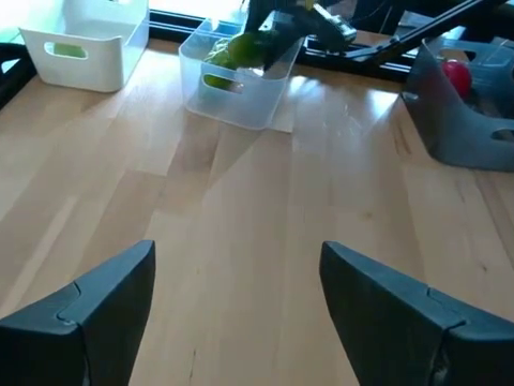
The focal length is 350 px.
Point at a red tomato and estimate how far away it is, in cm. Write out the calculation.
Position in the image: (455, 70)
Edges: (449, 60), (469, 90)
Span in pixels = sqrt((469 - 449)^2 + (90 - 60)^2) = 36 px
Actual span ≈ 5.2 cm
Depth = focal length * actual span / span in pixels = 350 * 5.2 / 36 = 50.6 cm
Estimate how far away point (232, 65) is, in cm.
43.3
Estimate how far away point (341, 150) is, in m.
0.45
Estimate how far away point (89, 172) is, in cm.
39.3
